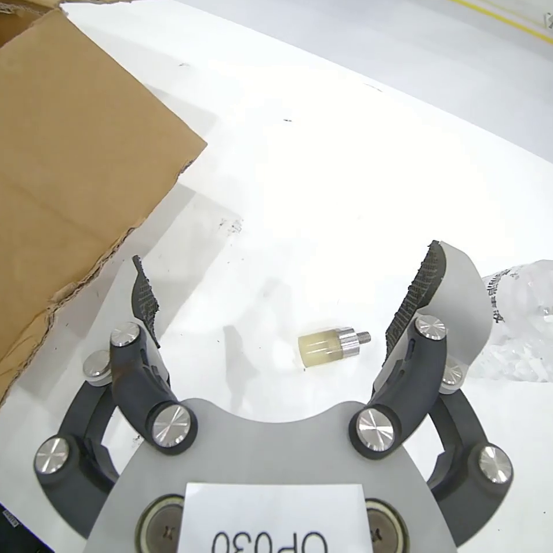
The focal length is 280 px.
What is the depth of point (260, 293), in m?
0.265
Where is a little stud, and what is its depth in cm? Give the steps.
Position in the image: (333, 344)
Edge pixels: (299, 353), (370, 336)
Apparent span = √((370 − 299)² + (353 − 336)²) = 73 px
Actual span ≈ 6.8 cm
Depth = focal length × actual span ÷ apparent span = 280 × 6.8 ÷ 73 = 26.1 cm
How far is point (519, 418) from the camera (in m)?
0.231
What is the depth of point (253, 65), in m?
0.395
